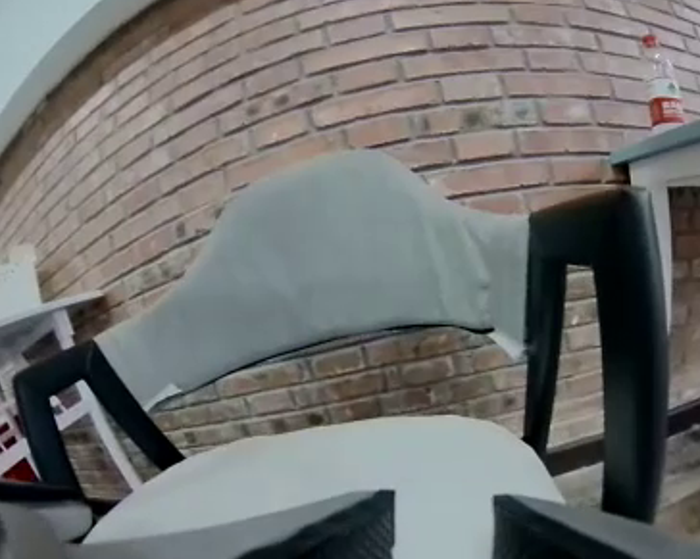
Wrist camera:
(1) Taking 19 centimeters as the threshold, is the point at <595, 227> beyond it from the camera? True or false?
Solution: False.
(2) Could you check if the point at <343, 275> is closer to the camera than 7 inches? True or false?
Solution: False.
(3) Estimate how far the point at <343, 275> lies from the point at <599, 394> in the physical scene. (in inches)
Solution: ~24.8 inches.
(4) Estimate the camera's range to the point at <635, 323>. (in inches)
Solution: ~3.1 inches.
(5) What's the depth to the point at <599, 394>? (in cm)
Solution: ~47.0 centimeters.
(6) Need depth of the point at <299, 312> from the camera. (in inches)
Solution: ~16.6 inches.
